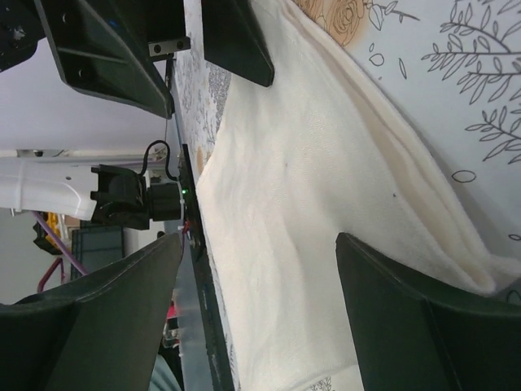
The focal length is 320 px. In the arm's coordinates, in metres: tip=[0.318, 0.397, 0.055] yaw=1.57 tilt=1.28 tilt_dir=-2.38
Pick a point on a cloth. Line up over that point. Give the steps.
Cloth: pixel (317, 159)
Where the gripper would land: (329, 233)
Error right in the image ~ -0.012 m
Error up in the image ~ 0.038 m
Image right, in the arm's axes = (cos(yaw), sin(yaw)) = (cos(1.57), sin(1.57)) = (0.001, 1.000)
Image up, in the arm's axes = (-sin(yaw), cos(yaw)) = (-1.000, 0.001)
Move = error right * image right + error up * image up = -0.012 * (0.001, 1.000) + 0.038 * (-1.000, 0.001) = (-0.038, -0.012) m
Target = tip + move = (0.318, 0.397) + (-0.038, -0.012) = (0.280, 0.385) m
Length of the move = sqrt((-0.038)**2 + (-0.012)**2) = 0.040 m
Already lined up (within 0.02 m)? 0.040 >= 0.02, so no
